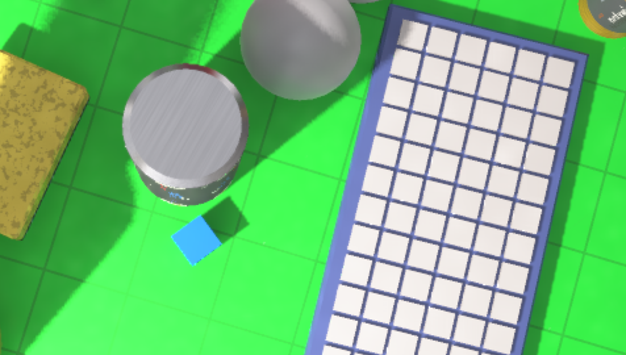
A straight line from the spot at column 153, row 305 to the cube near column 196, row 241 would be 0.052 m long.
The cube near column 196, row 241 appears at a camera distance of 0.642 m.
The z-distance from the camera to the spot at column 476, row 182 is 0.670 m.
